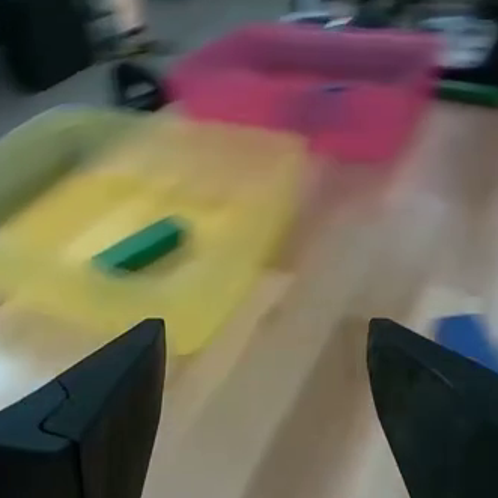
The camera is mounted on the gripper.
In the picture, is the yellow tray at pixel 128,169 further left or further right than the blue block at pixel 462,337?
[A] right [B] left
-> [B]
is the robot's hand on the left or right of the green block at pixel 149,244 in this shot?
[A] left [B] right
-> [B]
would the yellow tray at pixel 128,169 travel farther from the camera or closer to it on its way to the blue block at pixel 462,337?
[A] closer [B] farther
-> [A]
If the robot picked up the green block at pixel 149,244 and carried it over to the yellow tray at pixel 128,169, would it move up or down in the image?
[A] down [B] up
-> [B]
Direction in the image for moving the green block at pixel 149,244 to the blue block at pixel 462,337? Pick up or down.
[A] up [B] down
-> [B]
